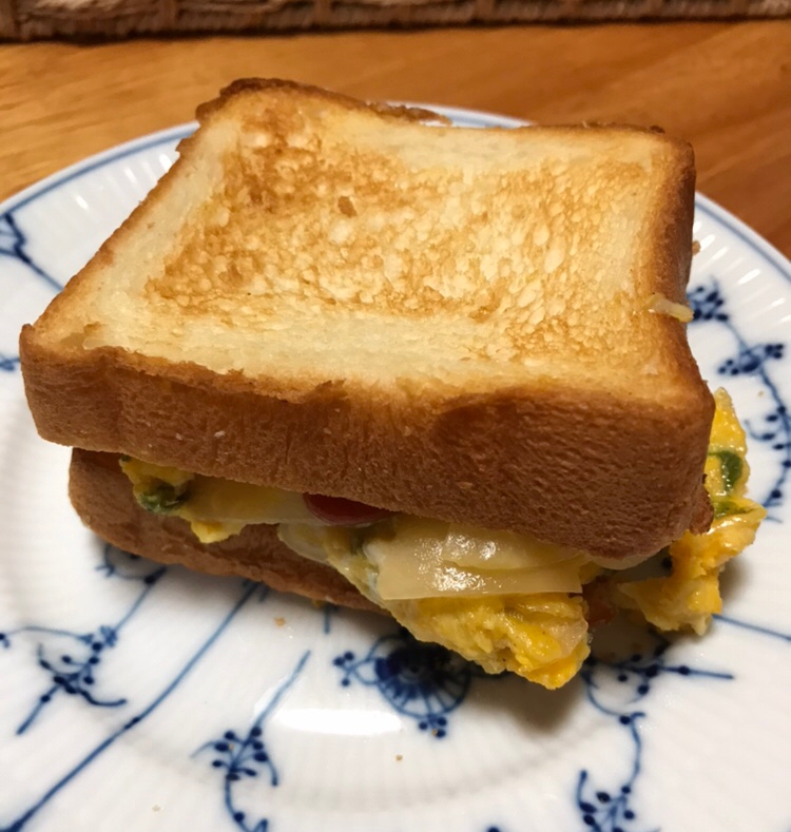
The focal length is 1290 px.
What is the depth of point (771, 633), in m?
0.229
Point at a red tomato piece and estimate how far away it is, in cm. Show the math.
Position in the image: (343, 510)
Edge pixels: (305, 503), (388, 516)
Apparent size = √((388 - 305)² + (516 - 503)²) = 84 px
Real size ≈ 1.5 cm
Depth = focal length × real size / apparent size = 1290 × 1.5 / 84 = 23.0 cm
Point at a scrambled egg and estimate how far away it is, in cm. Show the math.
Position in the image: (496, 585)
Edge pixels: (137, 496), (717, 580)
Apparent size = √((717 - 137)² + (580 - 496)²) = 586 px
Real size ≈ 10.3 cm
Depth = focal length × real size / apparent size = 1290 × 10.3 / 586 = 22.7 cm
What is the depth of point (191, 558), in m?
0.246
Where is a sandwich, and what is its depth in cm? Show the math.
Position in the image: (405, 375)
Edge pixels: (68, 286), (743, 460)
Apparent size = √((743 - 68)² + (460 - 286)²) = 697 px
Real size ≈ 12.4 cm
Depth = focal length × real size / apparent size = 1290 × 12.4 / 697 = 22.9 cm
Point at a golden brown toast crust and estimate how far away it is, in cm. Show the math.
Position in the image: (416, 428)
Edge pixels: (25, 375), (706, 444)
Apparent size = √((706 - 25)² + (444 - 375)²) = 684 px
Real size ≈ 11.3 cm
Depth = focal length × real size / apparent size = 1290 × 11.3 / 684 = 21.3 cm
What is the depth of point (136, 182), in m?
0.296
